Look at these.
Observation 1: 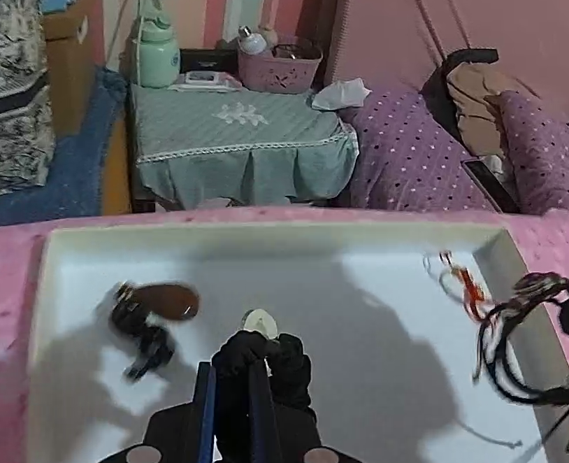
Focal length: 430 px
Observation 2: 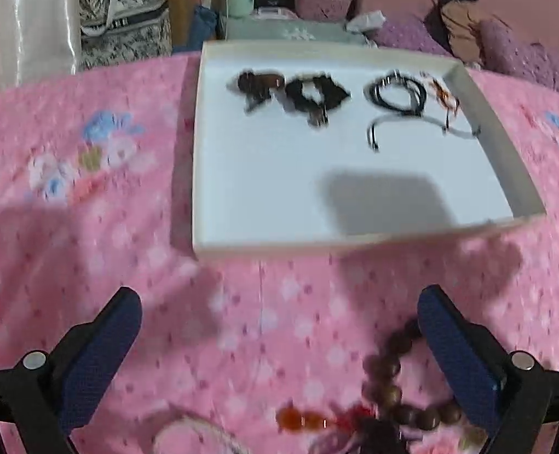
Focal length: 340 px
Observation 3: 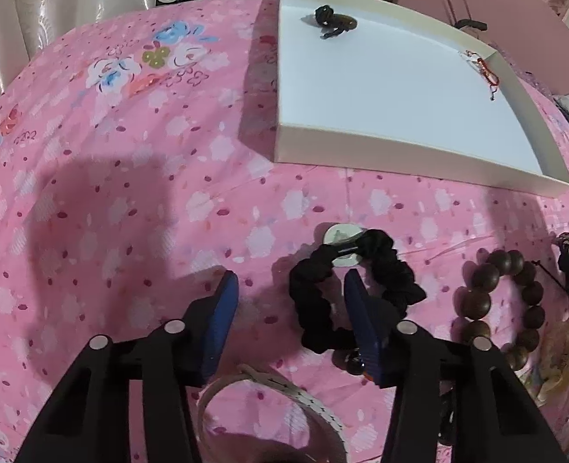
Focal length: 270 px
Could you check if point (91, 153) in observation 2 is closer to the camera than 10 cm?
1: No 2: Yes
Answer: 1: No
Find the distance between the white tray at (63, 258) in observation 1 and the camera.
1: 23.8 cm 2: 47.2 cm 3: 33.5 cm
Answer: 1: 23.8 cm
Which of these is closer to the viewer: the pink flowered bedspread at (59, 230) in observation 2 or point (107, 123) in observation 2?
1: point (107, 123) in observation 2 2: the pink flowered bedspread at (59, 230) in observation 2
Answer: 2: the pink flowered bedspread at (59, 230) in observation 2
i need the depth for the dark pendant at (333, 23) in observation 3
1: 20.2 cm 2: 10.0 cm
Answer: 1: 20.2 cm
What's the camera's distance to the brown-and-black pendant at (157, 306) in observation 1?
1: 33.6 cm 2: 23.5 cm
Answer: 2: 23.5 cm
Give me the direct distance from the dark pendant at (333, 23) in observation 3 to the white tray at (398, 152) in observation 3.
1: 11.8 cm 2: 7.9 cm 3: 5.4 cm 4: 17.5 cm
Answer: 4: 17.5 cm
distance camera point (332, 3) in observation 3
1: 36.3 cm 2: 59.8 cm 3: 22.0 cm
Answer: 3: 22.0 cm
